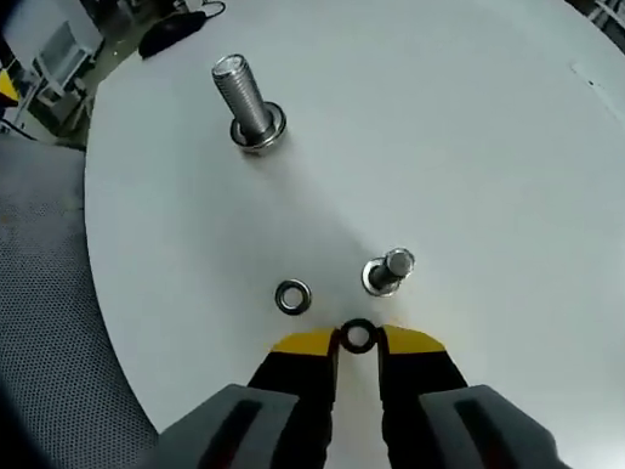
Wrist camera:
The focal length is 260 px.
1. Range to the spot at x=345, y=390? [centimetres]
Around 12.2 centimetres.
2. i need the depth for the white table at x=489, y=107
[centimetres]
About 14.7 centimetres.
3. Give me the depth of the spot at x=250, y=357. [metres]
Approximately 0.134 metres.
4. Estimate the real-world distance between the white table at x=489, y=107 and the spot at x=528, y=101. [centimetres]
I'd say 5.5 centimetres.
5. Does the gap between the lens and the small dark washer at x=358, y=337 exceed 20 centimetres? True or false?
false
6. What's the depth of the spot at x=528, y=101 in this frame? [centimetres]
I'd say 14.3 centimetres.
